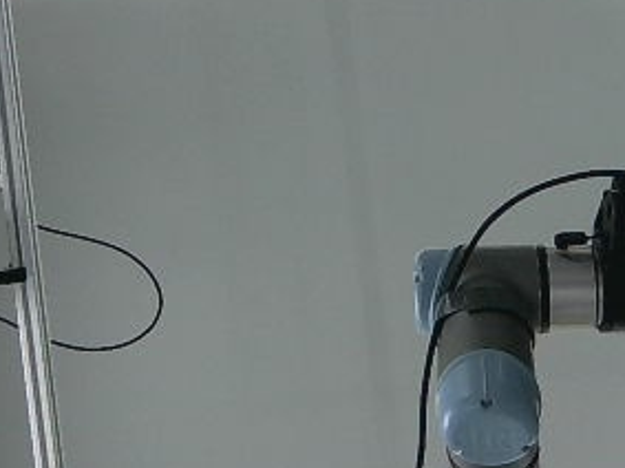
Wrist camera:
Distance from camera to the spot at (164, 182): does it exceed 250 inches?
No
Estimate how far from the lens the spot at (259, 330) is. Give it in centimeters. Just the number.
265.6
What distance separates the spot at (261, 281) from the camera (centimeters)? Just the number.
264.5
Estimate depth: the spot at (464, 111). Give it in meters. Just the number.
2.547
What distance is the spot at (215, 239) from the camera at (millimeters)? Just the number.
2652
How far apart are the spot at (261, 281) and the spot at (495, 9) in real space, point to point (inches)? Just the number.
35.7
